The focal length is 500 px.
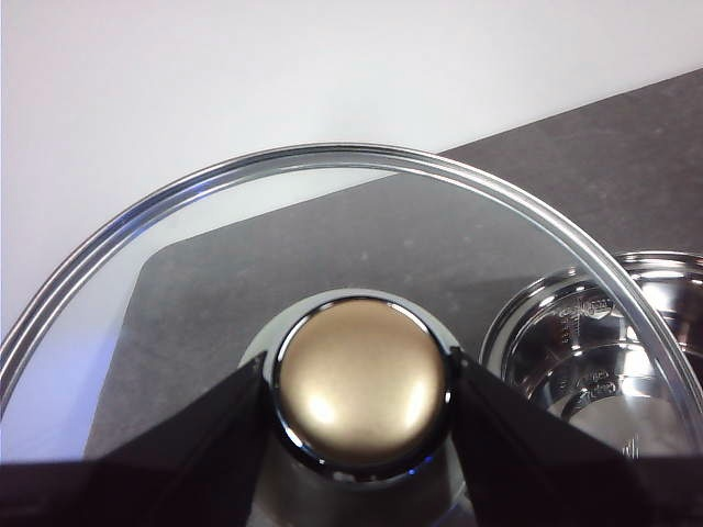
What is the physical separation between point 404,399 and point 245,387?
0.03m

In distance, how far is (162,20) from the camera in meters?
0.65

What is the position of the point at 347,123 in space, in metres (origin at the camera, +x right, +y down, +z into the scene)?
(-0.019, -0.220, 0.778)

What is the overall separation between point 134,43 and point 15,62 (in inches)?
6.15

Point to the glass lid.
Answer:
(199, 253)

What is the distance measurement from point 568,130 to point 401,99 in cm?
28.0

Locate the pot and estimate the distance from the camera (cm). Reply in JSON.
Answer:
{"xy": [599, 351], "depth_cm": 41.0}

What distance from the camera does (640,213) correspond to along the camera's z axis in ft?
2.07

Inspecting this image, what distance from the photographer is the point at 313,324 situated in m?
0.11

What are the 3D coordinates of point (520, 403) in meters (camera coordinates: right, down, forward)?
(0.031, 0.027, 0.098)

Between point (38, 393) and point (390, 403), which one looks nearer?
point (390, 403)

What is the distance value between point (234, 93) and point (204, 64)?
5.4cm

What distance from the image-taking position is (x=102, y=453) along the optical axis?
22.85 inches

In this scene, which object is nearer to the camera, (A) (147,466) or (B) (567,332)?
(A) (147,466)

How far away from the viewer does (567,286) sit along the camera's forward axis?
1.303 feet

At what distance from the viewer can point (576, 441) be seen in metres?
0.08

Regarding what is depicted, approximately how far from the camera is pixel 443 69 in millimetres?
748

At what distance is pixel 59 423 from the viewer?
704 millimetres

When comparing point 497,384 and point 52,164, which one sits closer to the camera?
point 497,384
